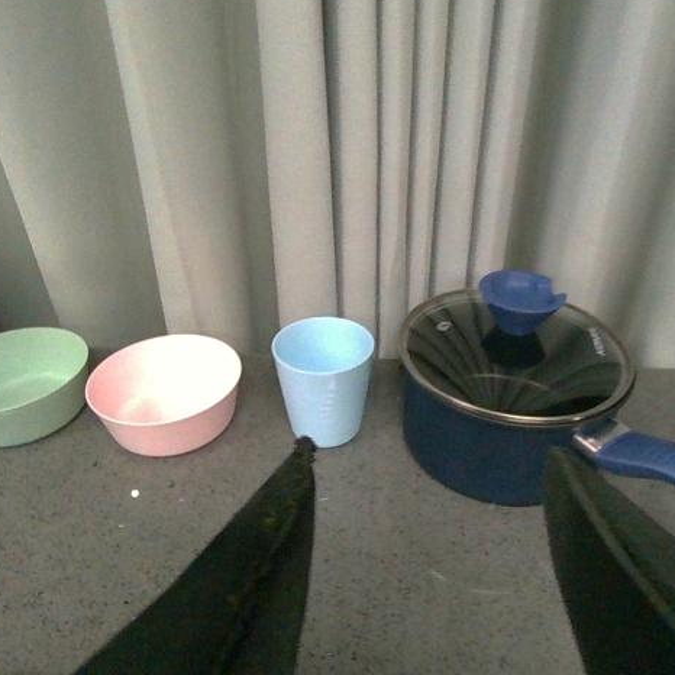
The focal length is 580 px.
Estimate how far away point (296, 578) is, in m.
0.089
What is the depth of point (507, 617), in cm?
33.2
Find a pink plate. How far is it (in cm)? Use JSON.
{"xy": [162, 396], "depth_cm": 50.4}
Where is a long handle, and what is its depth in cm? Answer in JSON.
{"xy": [629, 454], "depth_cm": 33.1}
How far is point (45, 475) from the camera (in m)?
0.424
